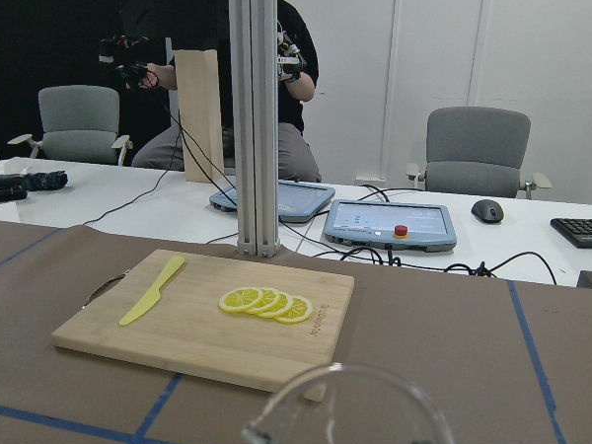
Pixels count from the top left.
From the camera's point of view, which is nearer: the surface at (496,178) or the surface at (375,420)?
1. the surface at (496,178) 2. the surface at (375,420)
2
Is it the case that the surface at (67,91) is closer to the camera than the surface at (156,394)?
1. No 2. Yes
1
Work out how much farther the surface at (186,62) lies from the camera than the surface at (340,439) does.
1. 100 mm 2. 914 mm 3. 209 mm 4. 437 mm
2
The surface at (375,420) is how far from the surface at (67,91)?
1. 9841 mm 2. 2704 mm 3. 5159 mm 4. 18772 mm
2
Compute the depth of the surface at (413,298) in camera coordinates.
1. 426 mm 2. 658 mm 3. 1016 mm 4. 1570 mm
2
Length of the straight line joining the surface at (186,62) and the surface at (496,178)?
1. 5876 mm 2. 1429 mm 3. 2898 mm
2
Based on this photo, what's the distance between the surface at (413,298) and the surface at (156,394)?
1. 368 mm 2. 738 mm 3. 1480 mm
1
